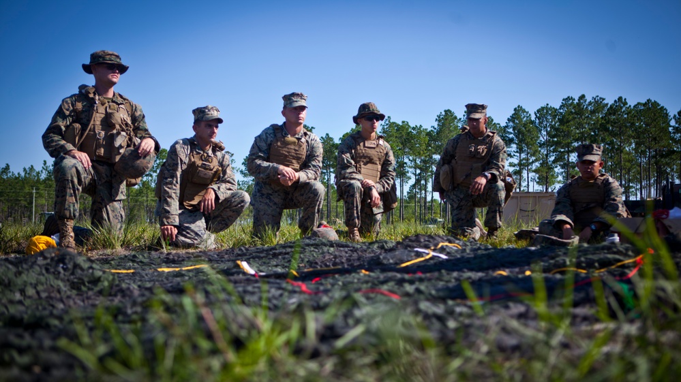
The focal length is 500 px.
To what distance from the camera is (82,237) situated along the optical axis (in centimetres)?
600

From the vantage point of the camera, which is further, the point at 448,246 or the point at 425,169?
the point at 425,169

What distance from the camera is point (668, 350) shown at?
126cm

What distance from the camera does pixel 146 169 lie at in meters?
6.04

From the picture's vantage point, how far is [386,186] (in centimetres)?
766

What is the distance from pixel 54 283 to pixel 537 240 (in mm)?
4354

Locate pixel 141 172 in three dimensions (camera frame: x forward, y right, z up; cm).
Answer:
(602, -237, 22)

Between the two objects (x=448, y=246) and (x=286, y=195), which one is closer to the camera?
(x=448, y=246)

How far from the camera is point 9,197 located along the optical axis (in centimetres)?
4681

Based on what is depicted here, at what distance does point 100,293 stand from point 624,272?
2.62 m

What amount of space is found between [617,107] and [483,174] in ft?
124

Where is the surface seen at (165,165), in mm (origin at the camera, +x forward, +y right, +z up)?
(6129, -2128, 306)

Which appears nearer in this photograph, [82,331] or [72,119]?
[82,331]

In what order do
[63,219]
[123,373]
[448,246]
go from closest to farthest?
[123,373], [448,246], [63,219]

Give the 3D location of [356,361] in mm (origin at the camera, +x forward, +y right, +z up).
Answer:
(1243, 40, -421)

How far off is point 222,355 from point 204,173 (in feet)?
17.6

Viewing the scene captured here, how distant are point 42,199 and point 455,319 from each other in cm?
5053

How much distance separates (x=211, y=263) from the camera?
4059 mm

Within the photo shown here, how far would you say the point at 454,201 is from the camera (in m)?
7.46

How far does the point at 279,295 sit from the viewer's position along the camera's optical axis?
2.04 meters

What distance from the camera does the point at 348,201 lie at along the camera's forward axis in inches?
274

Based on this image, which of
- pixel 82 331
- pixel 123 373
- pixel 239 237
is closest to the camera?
pixel 123 373

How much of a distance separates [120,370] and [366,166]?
654cm
